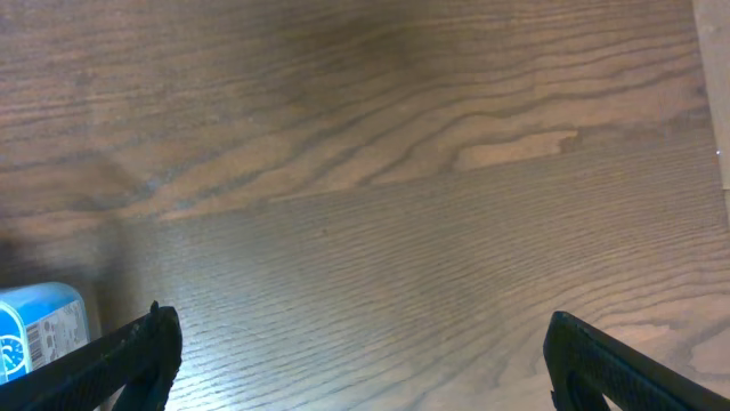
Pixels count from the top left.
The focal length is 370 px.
Would point (75, 65) be farther from the viewpoint than point (684, 257)?
no
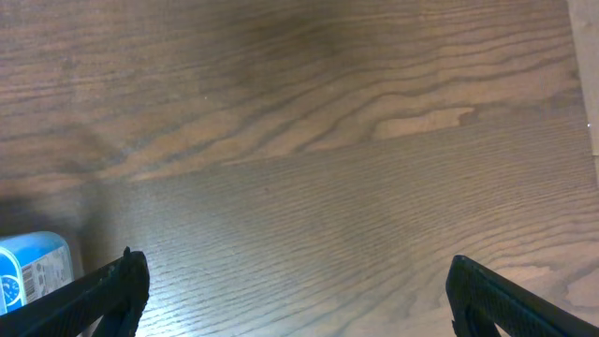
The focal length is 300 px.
Would point (546, 216) be farther from the viewpoint than point (353, 300)?
yes
